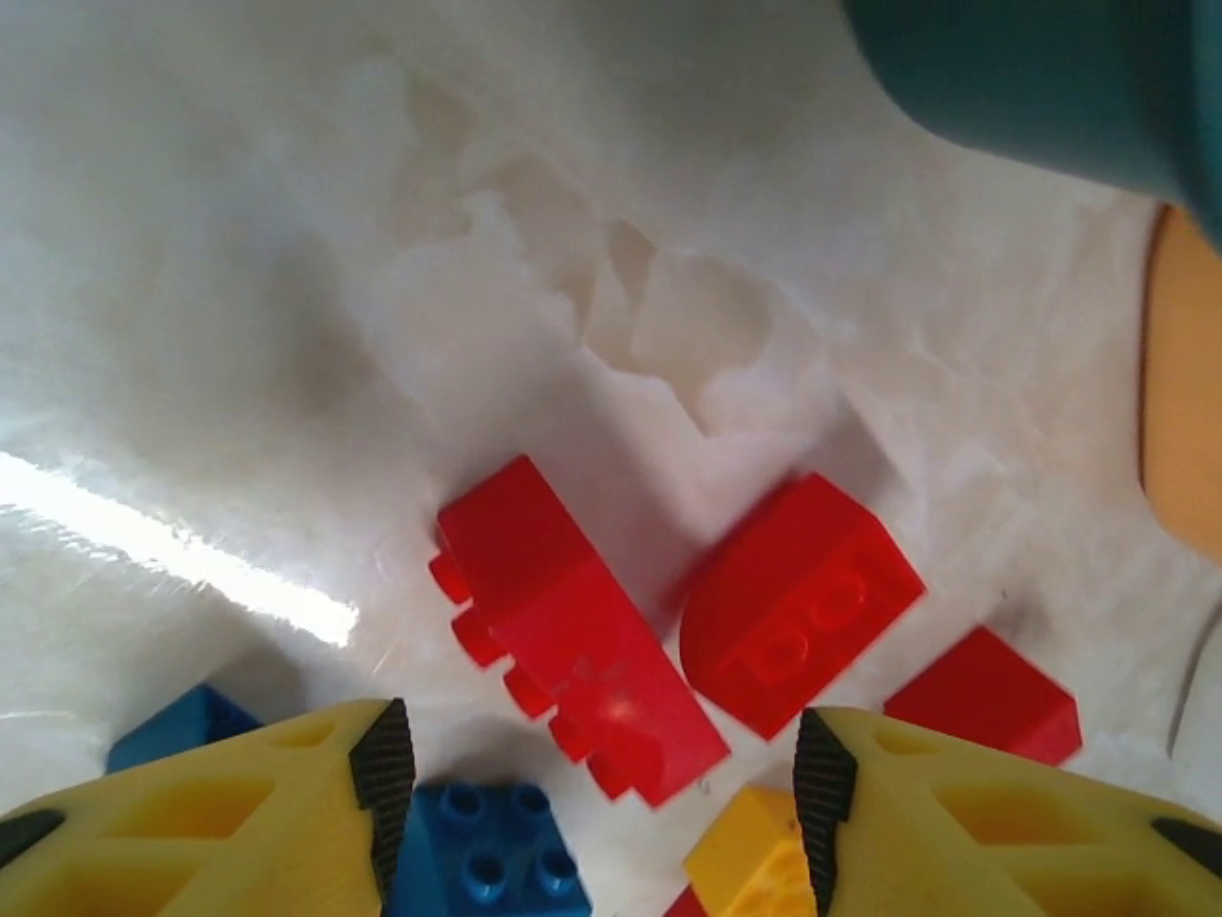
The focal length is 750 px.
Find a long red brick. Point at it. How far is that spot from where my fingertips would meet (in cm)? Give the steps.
Where the fingertips would meet: pixel (604, 739), depth ≈ 9.4 cm
Long red brick: pixel (575, 652), depth ≈ 11.3 cm
Forward = object depth − fingertip depth = 11.3 − 9.4 = 1.9 cm
Right of the fingertips ≈ -0.4 cm
Down from the fingertips ≈ -0.6 cm
Total distance = √(forward² + right² + down²) = √(1.9² + (-0.4)² + (-0.6)²) = 2.0 cm
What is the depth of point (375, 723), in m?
0.082
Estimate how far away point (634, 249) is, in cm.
12.2
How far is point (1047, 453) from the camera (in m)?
0.195
